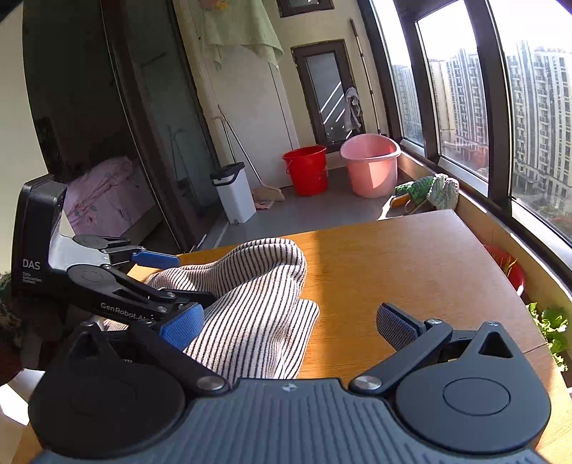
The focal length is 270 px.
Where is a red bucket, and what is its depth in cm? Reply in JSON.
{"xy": [304, 163], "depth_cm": 187.7}
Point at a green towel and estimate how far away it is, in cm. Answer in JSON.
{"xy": [245, 24], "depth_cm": 136.1}
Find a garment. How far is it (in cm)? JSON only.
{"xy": [352, 113], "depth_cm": 198.4}
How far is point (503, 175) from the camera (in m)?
0.772
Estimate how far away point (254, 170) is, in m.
2.026
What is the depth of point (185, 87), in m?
1.816
